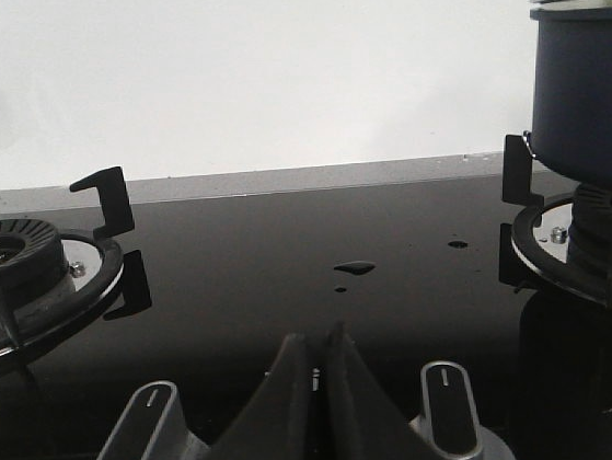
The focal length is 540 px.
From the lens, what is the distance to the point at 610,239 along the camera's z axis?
288 mm

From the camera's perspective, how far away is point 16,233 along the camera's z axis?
0.366 meters

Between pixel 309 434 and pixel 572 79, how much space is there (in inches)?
9.72

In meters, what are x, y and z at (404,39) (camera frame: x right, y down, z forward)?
(0.097, -0.187, 0.528)

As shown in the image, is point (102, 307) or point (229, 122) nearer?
point (102, 307)

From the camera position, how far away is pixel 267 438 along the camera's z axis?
0.246ft

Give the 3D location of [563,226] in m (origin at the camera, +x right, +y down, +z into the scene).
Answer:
(0.168, -0.003, 0.352)

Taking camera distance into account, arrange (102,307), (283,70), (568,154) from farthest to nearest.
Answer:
(283,70) > (102,307) > (568,154)

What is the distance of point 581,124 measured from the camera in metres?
0.268

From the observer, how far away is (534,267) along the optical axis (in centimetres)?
31.7

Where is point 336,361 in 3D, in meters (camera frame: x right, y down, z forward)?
(0.006, 0.024, 0.098)

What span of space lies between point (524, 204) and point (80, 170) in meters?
0.457

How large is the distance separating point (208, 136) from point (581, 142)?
0.394 m

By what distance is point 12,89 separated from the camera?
0.563 metres

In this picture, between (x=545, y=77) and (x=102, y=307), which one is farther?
(x=102, y=307)

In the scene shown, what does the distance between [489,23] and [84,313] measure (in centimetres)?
43.9

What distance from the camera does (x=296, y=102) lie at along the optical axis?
0.558 metres

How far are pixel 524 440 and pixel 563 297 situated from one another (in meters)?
0.112

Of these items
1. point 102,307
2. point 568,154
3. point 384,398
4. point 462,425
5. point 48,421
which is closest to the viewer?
point 384,398

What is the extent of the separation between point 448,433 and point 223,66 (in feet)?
1.544

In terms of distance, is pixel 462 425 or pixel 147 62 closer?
pixel 462 425

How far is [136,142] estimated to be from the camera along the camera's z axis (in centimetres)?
58.1

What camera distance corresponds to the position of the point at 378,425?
0.079 meters
